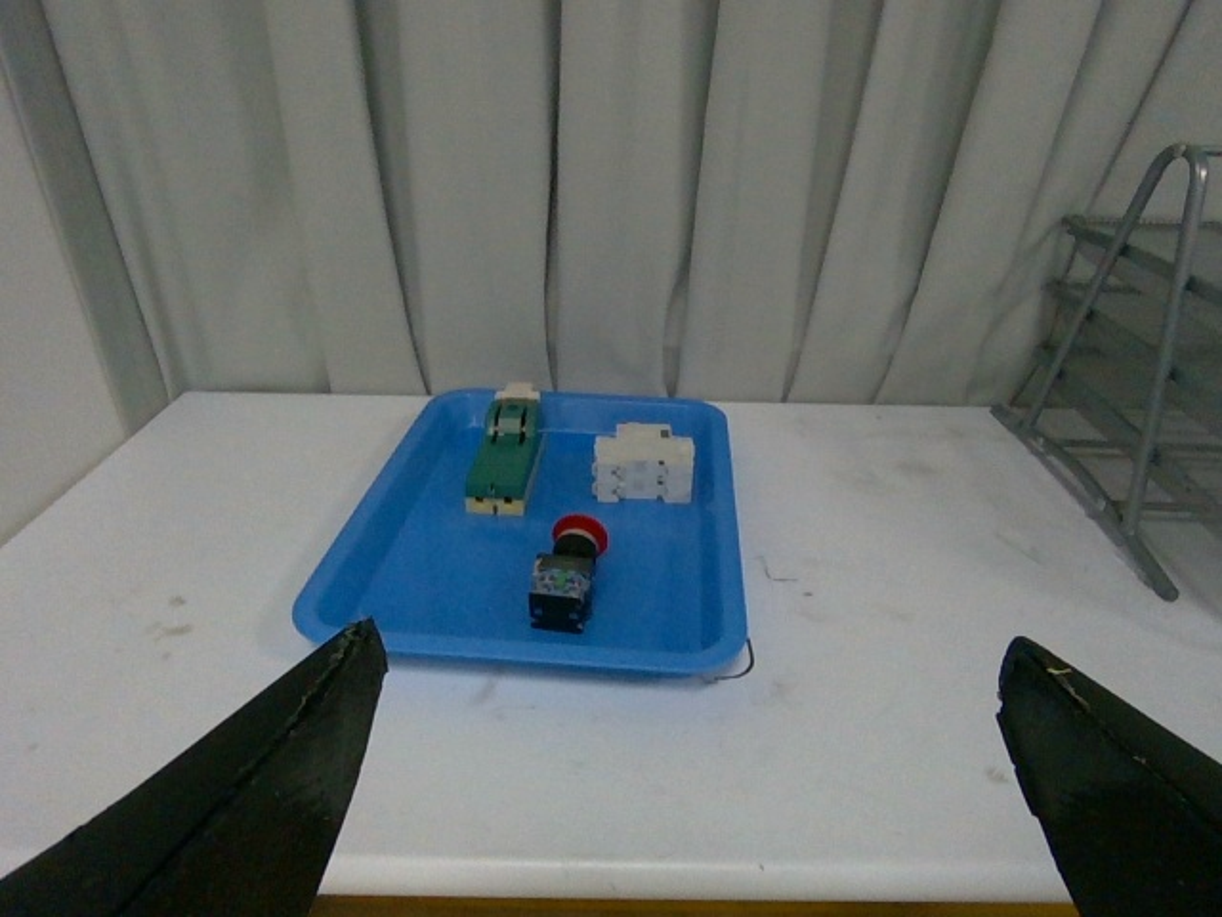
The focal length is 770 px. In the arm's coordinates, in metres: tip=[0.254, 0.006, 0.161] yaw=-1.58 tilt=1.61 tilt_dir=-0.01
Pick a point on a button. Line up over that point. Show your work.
Button: at (566, 570)
Spot straight below the gripper: below the picture
Error right in the picture ≈ -0.030 m
Error up in the picture ≈ 0.303 m
Picture right, in the arm's axes = (cos(yaw), sin(yaw)) = (cos(-1.58), sin(-1.58)) = (-0.009, -1.000)
Picture up, in the arm's axes = (-sin(yaw), cos(yaw)) = (1.000, -0.009)
Move = error right × picture right + error up × picture up = -0.030 × (-0.009, -1.000) + 0.303 × (1.000, -0.009) = (0.303, 0.027) m
New position = tip + move = (0.254, 0.006) + (0.303, 0.027) = (0.557, 0.033) m
Distance to move = √(0.303² + 0.027²) = 0.304 m
Lined up to begin with (within 0.02 m)? 0.304 ≥ 0.02, so no
